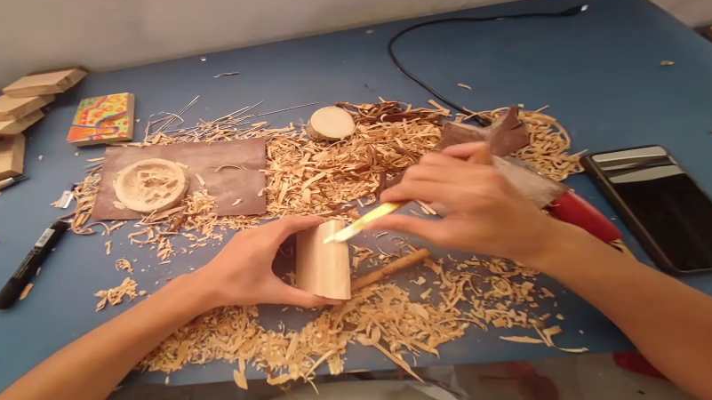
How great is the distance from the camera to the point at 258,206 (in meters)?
0.312

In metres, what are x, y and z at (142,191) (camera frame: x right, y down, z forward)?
(-0.258, -0.015, 0.288)

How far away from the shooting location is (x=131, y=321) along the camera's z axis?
7.80 inches

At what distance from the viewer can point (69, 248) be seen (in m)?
0.258

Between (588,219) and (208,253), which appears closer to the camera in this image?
(208,253)

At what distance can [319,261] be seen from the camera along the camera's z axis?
24.6 cm

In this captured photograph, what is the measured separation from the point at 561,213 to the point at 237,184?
338mm

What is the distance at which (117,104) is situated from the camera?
1.104ft

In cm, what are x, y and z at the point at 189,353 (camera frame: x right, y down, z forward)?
(-16.0, 20.3, 23.7)

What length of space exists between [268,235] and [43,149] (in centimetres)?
40.9

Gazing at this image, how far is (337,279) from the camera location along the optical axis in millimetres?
225

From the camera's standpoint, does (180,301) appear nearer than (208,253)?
Yes

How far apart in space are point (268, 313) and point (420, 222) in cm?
18.9

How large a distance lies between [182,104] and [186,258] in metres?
0.302

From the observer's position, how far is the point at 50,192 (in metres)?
0.284

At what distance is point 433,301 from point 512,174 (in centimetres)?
19.3

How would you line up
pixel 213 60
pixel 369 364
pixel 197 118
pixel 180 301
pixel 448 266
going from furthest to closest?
pixel 213 60
pixel 197 118
pixel 448 266
pixel 369 364
pixel 180 301

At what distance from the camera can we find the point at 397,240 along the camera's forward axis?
325 millimetres

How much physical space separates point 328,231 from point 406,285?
4.83 inches

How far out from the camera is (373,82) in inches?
16.80

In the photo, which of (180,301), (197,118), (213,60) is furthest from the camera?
(213,60)

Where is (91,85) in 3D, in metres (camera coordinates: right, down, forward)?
(-0.432, -0.258, 0.371)

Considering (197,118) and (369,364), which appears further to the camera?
(197,118)
